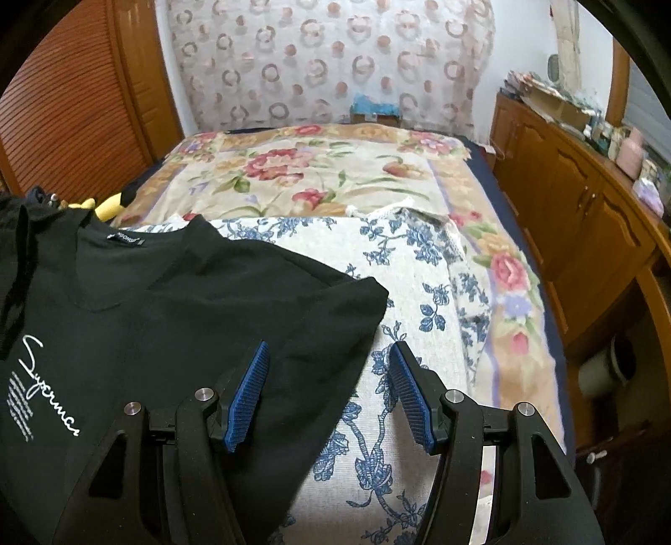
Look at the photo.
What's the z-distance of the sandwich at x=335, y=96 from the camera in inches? I don't see the sandwich anywhere in the frame.
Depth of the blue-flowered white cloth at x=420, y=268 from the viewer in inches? It's roughly 6.7 in from the lens.
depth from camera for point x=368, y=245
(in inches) Point x=368, y=245 sits about 7.4 in away.
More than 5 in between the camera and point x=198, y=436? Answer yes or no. No.
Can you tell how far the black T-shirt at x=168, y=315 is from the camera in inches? Estimated at 6.1 in.
